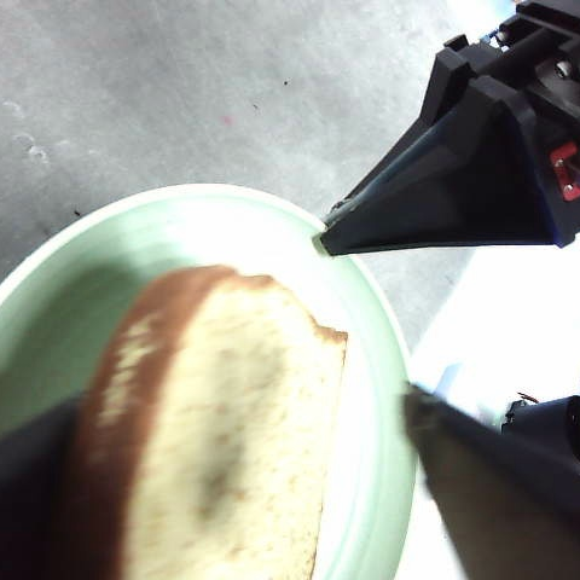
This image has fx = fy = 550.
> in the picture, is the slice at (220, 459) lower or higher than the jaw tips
lower
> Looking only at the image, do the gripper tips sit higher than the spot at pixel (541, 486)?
yep
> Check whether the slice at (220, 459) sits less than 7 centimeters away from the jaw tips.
yep
